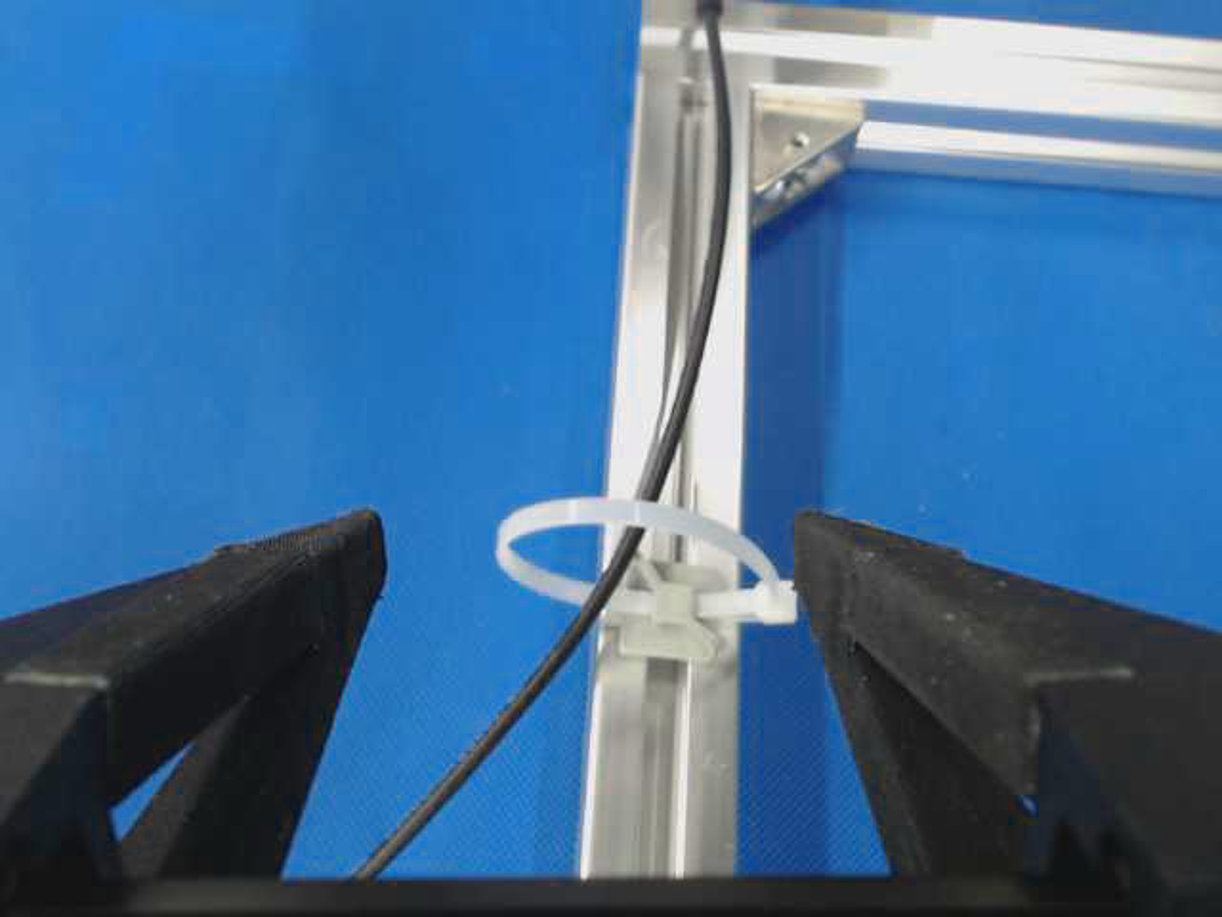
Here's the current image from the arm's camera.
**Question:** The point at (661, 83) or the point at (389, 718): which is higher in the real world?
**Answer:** The point at (661, 83).

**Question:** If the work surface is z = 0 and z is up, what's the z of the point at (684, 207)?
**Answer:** 0.028 metres.

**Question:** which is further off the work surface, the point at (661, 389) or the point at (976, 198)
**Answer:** The point at (661, 389).

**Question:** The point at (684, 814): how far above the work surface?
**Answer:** 0.027 metres.

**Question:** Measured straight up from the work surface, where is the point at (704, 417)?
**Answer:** 0.025 metres.

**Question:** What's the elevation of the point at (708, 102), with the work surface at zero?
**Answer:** 0.028 metres.

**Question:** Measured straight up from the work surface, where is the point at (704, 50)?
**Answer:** 0.031 metres.

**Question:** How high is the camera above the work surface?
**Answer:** 0.260 metres.

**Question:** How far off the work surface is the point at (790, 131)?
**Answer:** 0.024 metres.

